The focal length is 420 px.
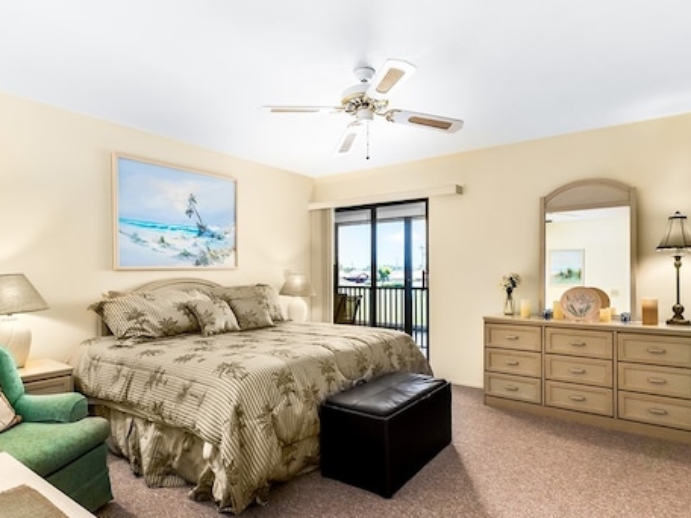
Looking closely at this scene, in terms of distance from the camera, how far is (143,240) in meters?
3.81

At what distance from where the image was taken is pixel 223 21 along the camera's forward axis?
2187 mm

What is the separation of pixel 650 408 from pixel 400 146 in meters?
3.05

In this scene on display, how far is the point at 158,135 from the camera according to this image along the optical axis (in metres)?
3.93

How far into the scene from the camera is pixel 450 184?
4.53m

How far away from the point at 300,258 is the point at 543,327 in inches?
119

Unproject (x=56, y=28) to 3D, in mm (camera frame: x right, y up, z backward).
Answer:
(-1502, 1199, -2249)

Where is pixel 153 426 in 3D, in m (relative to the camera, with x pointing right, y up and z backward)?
(-1.13, -0.99, -2.46)

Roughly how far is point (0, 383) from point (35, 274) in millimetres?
1153

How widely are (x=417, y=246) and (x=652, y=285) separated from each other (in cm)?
224

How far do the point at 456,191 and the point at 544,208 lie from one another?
87 centimetres

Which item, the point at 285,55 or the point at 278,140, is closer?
the point at 285,55

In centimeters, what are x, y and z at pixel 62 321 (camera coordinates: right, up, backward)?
(-219, -49, -326)

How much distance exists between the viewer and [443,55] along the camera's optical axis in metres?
2.51

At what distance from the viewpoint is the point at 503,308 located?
413cm

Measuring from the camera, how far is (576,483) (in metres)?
2.39

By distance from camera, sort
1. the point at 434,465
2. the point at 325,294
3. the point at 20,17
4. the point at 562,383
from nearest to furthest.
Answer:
the point at 20,17
the point at 434,465
the point at 562,383
the point at 325,294

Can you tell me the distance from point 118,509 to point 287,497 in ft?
2.84

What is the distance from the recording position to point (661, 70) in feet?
8.87

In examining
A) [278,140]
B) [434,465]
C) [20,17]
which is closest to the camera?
[20,17]

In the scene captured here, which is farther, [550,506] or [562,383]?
[562,383]

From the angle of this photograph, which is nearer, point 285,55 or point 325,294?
point 285,55

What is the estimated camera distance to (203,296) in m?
3.80
